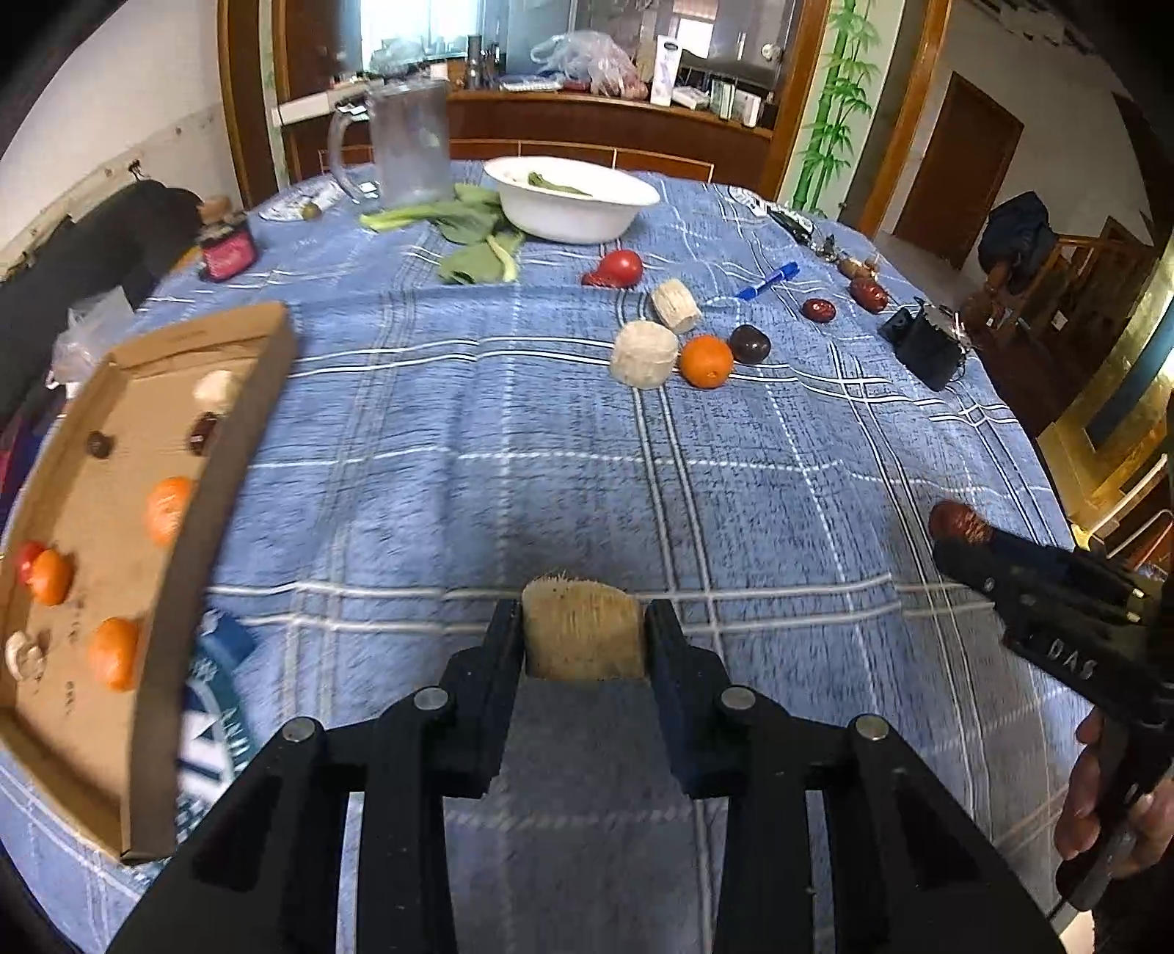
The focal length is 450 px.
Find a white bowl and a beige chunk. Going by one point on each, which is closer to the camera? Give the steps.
White bowl: pixel (596, 216), depth ≈ 30.7 cm
Beige chunk: pixel (585, 630), depth ≈ 10.1 cm
Comparison: 10.1 < 30.7
Answer: beige chunk
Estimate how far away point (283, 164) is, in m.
0.900
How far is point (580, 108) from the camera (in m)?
0.644
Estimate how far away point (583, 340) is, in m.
0.263
